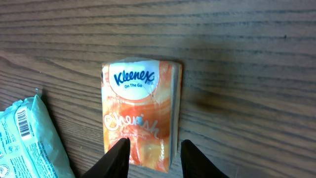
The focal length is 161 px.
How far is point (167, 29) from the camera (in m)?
0.12
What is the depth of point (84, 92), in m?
0.15
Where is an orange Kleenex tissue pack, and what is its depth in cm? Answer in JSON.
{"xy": [140, 114], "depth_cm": 10.4}
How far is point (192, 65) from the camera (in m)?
0.12
